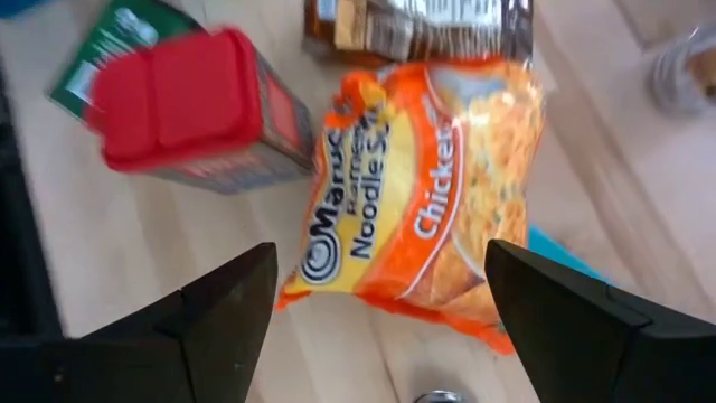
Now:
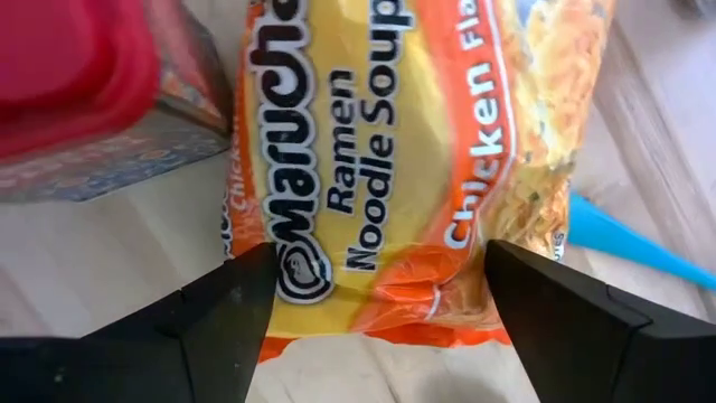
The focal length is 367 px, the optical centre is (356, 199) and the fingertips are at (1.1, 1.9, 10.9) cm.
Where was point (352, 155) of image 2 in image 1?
[355, 178]
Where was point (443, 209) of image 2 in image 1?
[412, 207]
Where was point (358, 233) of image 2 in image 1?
[360, 227]
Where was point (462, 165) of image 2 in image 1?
[426, 180]
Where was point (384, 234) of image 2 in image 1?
[375, 227]
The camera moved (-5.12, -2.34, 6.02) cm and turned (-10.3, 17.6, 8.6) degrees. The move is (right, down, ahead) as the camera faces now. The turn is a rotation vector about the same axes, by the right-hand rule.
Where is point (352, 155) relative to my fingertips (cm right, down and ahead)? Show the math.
Same point in image 1: (355, 178)
Lens distortion: small
Corrected for the turn = (355, 178) rotated by (10.3, -17.6, -8.6) degrees = (228, 117)
Shift in x = 228 - 352 = -124 px
Pixels from centre = 228 - 356 = -128 px
Depth = (focal length * move right - pixels from centre * move ahead) / shift = (367 * (-5.12) - (-128) * 6.02) / (-124) = (-1879.04 - (-770.56)) / (-124) = -1108.48 / (-124) = 8.9 cm
Right of the camera = (x - centre x) * depth / focal length = (352 - 356) * 8.9 / 367 = -0.1 cm
Down from the camera = (y - centre y) * depth / focal length = (155 - 199) * 8.9 / 367 = -1.1 cm
From the fingertips = (right, down, depth) - fingertips = (-0.1, -1.1, 8.9) - (1.1, 1.9, 10.9) = (-1.2, -3.0, -2.0) cm
Would the fingertips close on that exact spot? no
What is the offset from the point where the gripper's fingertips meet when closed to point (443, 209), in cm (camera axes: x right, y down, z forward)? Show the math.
Same point in image 1: (412, 207)
Lens distortion: small
Corrected for the turn = (412, 207) rotated by (10.3, -17.6, -8.6) degrees = (294, 140)
Shift in x = 294 - 443 = -149 px
Pixels from centre = 294 - 356 = -62 px
Depth = (focal length * move right - pixels from centre * move ahead) / shift = (367 * (-5.12) - (-62) * 6.02) / (-149) = (-1879.04 - (-373.24)) / (-149) = -1505.8 / (-149) = 10.1 cm
Right of the camera = (x - centre x) * depth / focal length = (443 - 356) * 10.1 / 367 = 2.4 cm
Down from the camera = (y - centre y) * depth / focal length = (209 - 199) * 10.1 / 367 = 0.3 cm
From the fingertips = (right, down, depth) - fingertips = (2.4, 0.3, 10.1) - (1.1, 1.9, 10.9) = (1.3, -1.6, -0.8) cm
Would the fingertips close on that exact spot? maybe
